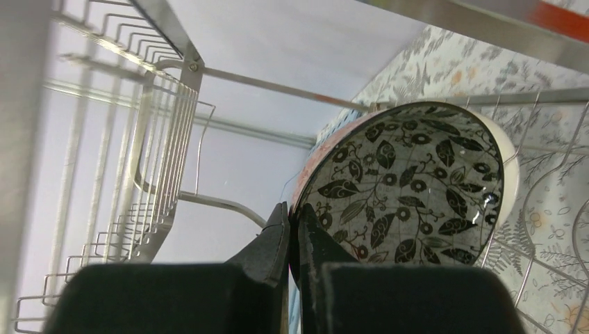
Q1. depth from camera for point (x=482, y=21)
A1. ~0.108 m

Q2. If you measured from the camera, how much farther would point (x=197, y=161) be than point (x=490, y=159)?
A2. ~0.823 m

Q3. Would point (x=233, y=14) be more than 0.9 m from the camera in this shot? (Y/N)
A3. N

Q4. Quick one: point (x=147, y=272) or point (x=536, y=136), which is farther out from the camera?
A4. Point (x=536, y=136)

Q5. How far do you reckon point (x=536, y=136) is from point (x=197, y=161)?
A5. ~0.884 m

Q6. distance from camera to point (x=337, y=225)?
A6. ~0.175 m

